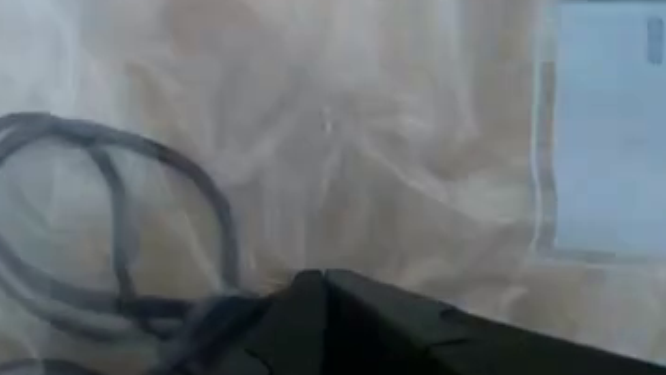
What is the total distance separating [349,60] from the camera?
0.377 ft

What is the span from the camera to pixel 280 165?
0.363 feet

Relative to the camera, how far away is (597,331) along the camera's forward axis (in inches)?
4.73

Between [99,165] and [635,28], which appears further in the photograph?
[635,28]

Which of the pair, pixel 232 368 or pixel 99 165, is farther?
pixel 99 165

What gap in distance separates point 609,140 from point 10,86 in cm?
11.2

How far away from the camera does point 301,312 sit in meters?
0.09

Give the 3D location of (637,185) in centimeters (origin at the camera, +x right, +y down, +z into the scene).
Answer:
(5.9, 0.0, 12.5)

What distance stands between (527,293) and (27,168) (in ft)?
0.30

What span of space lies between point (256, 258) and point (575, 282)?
6.1 cm

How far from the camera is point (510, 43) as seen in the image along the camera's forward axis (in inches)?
4.84

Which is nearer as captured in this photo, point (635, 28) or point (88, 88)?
point (88, 88)

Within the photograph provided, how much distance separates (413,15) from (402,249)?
45 millimetres

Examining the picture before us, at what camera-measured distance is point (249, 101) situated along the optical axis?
11.0 cm

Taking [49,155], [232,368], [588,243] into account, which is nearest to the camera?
[232,368]

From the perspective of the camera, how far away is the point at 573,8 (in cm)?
12.6

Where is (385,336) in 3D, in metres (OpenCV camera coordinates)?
(0.006, 0.019, 0.076)

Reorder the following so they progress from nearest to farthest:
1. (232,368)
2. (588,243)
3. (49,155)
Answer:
(232,368)
(49,155)
(588,243)

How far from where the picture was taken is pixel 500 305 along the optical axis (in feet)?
0.38

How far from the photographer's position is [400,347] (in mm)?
72

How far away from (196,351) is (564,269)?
71mm

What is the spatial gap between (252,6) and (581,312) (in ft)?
0.28

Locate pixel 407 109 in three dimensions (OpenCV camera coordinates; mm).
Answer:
(14, -15, 117)
